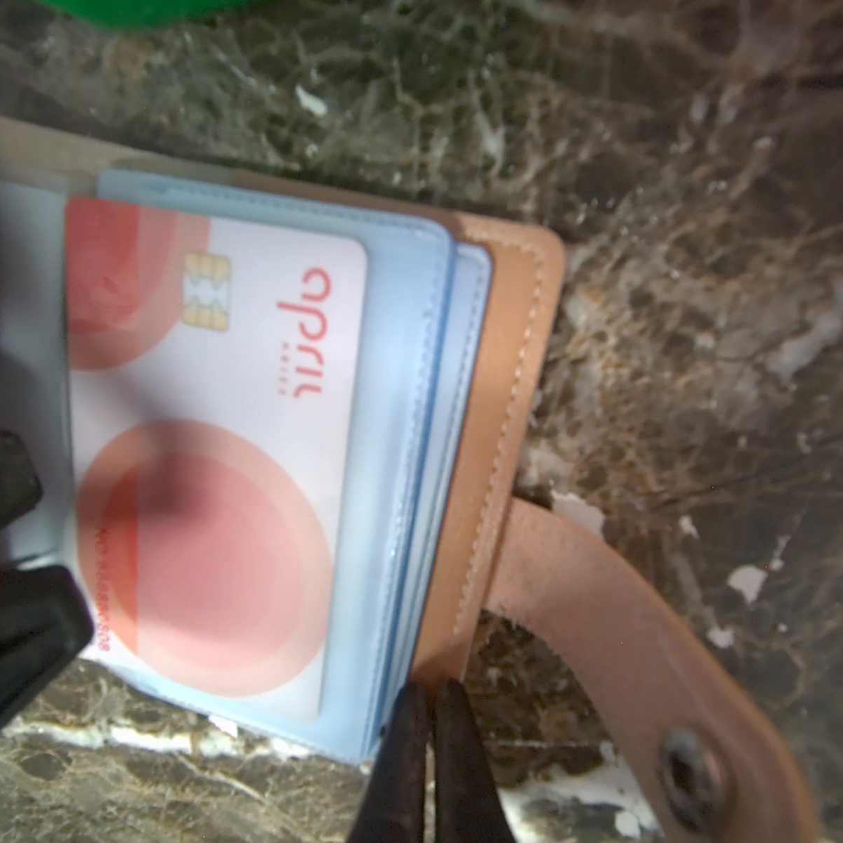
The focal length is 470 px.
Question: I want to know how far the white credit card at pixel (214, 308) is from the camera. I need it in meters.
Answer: 0.074 m

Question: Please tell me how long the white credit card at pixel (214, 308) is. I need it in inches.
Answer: 3.2 in

